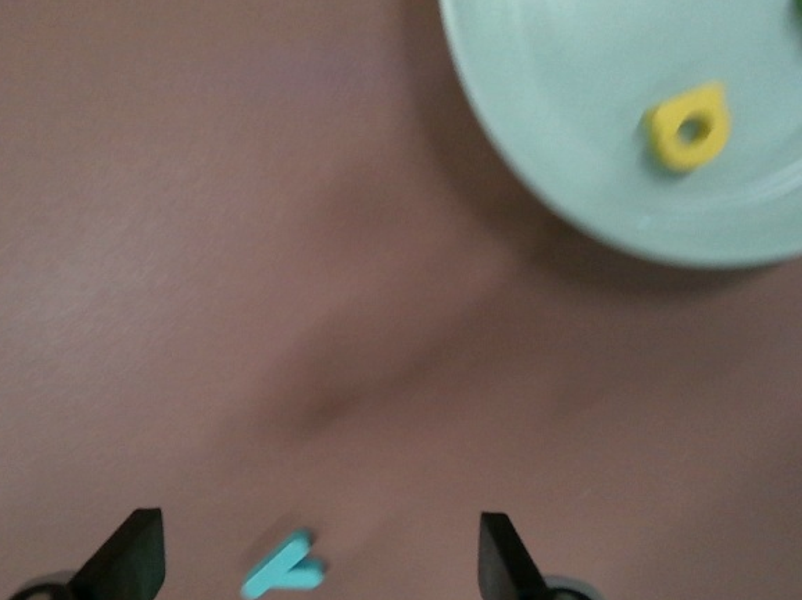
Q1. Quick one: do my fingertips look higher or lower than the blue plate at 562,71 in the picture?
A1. Lower

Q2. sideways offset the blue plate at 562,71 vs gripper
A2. 8.1 cm right

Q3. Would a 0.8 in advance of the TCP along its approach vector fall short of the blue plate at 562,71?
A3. Yes

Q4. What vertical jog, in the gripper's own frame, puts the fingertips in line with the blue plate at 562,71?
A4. 14.6 cm up

